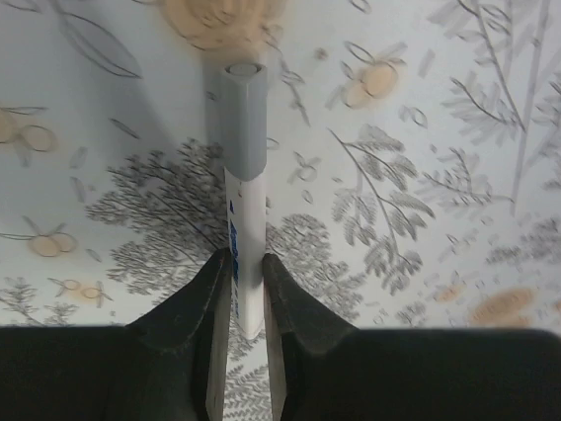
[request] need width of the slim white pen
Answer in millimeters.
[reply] Approximately 12 millimeters.
